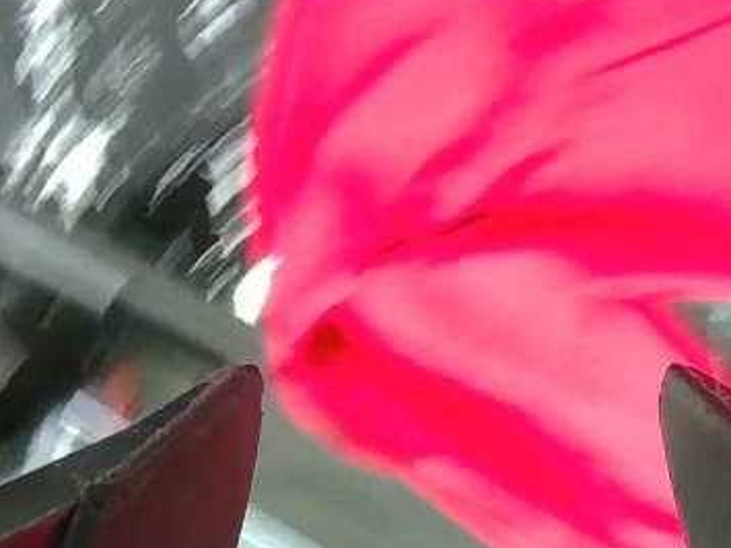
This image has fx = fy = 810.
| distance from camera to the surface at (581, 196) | 0.289 m. |
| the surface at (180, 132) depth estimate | 0.386 m. |
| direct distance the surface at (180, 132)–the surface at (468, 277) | 0.156 m. |
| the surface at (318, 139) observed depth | 0.334 m. |
